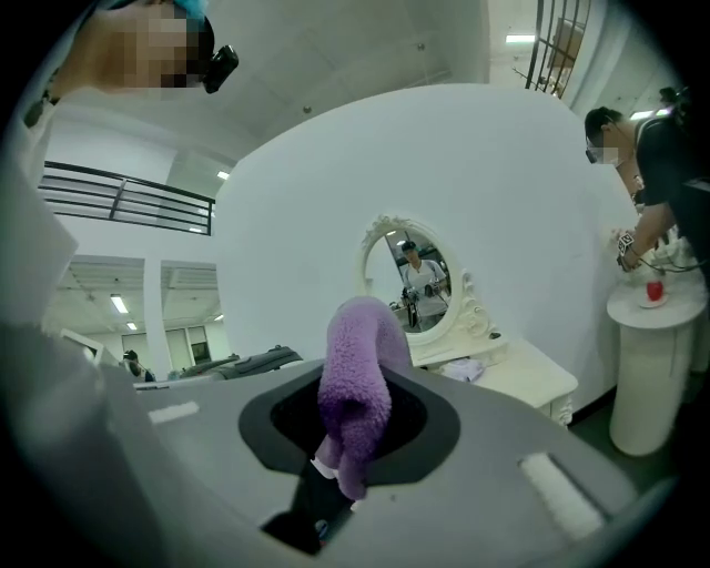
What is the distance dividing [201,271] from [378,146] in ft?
9.13

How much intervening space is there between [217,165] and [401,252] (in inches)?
180.97

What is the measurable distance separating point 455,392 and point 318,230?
3.827ft

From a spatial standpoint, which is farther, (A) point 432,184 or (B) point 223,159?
(B) point 223,159

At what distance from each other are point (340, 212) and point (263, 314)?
3.690 feet

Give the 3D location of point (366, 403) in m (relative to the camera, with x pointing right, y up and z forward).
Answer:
(0.006, -0.057, 0.067)

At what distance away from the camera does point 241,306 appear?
162.8 centimetres

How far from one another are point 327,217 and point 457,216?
78.8 centimetres

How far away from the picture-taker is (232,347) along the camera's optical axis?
5.819 ft

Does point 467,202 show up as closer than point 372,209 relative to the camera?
Yes

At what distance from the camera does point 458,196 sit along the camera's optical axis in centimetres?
73.2

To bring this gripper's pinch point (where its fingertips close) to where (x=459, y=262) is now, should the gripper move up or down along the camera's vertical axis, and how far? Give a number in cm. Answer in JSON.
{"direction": "up", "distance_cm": 13.4}

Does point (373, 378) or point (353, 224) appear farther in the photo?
point (353, 224)

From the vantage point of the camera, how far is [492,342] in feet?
1.96

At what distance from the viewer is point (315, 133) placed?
3.971ft

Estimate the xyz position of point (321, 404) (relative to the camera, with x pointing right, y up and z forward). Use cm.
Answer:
(-1.7, -6.4, 7.3)

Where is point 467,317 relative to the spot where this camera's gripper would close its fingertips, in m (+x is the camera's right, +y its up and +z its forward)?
(0.551, -0.133, 0.595)

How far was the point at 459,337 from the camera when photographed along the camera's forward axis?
709mm

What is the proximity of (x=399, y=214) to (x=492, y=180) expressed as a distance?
0.54 metres

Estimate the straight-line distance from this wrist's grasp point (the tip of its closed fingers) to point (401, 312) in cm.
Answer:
84.9

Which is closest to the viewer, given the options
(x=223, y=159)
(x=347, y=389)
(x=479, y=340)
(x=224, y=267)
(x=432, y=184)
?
(x=347, y=389)

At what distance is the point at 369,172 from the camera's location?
95.8cm

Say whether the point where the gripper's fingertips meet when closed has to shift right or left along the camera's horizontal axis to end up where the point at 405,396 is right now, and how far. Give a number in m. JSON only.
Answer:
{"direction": "right", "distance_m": 0.031}

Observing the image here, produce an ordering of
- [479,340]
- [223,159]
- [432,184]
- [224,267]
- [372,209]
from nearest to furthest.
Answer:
[479,340] < [432,184] < [372,209] < [224,267] < [223,159]

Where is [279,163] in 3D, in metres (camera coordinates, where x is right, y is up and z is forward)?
(-0.753, 1.165, 1.412)

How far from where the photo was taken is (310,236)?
115.8 centimetres

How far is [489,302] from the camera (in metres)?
0.66
